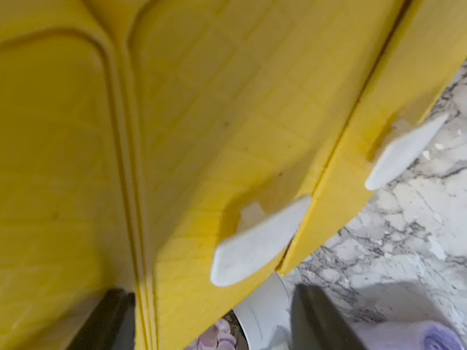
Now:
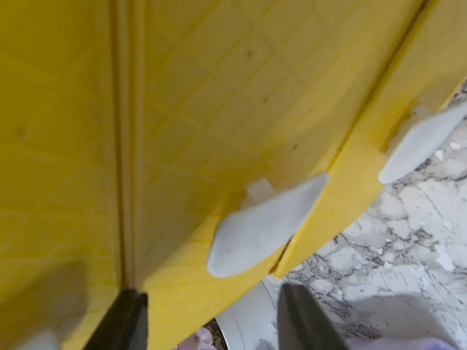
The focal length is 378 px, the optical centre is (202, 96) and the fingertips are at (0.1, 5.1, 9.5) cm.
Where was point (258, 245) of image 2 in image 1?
[255, 258]
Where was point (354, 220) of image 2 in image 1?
[355, 215]
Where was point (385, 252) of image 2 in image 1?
[384, 244]
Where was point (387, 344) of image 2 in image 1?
[390, 327]
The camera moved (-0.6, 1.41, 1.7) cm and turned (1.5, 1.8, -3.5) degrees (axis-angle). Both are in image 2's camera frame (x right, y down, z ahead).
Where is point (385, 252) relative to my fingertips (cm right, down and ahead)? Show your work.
Same point in image 1: (384, 244)
Lens distortion: small
Corrected for the turn = (384, 244) rotated by (-1.5, -1.8, 3.5) degrees = (362, 264)
Shift in x = 362 - 385 = -23 px
Pixels from centre = 362 - 202 = 160 px
Depth = (focal length · move right - pixels from centre · move ahead) / shift = (378 · (-0.6) - 160 · 1.7) / (-23) = (-226.8 - 272) / (-23) = -498.8 / (-23) = 21.7 cm
Right of the camera ≈ 10.5 cm
Down from the camera ≈ 8.4 cm
Offset = (right, down, depth) - fingertips = (10.5, 8.4, 21.7) - (0.1, 5.1, 9.5) = (10.4, 3.3, 12.2) cm
Between the fingers? no
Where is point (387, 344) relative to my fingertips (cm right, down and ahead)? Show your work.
Same point in image 1: (390, 327)
Lens distortion: small
Corrected for the turn = (390, 327) rotated by (-1.5, -1.8, 3.5) degrees = (364, 348)
Shift in x = 364 - 387 = -23 px
Pixels from centre = 364 - 202 = 162 px
Depth = (focal length · move right - pixels from centre · move ahead) / shift = (378 · (-0.6) - 162 · 1.7) / (-23) = (-226.8 - 275.4) / (-23) = -502.2 / (-23) = 21.8 cm
Right of the camera ≈ 10.7 cm
Down from the camera ≈ 13.3 cm
Offset = (right, down, depth) - fingertips = (10.7, 13.3, 21.8) - (0.1, 5.1, 9.5) = (10.6, 8.2, 12.3) cm
Between the fingers? no
